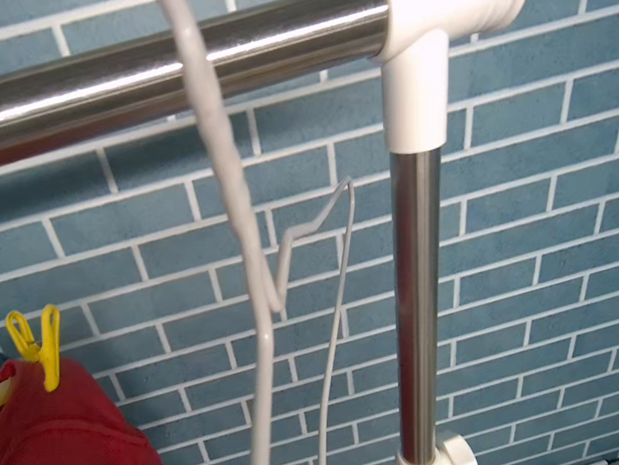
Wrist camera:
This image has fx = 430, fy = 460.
Question: Is the spot at pixel 612,310 out past 260 millimetres from the camera? Return JSON.
Answer: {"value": true}

Question: Is the spot at pixel 431,103 out past 300 millimetres from the camera? Return JSON.
Answer: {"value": false}

Question: Is the spot at pixel 67,374 out past 700 millimetres from the camera? Return JSON.
Answer: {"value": false}

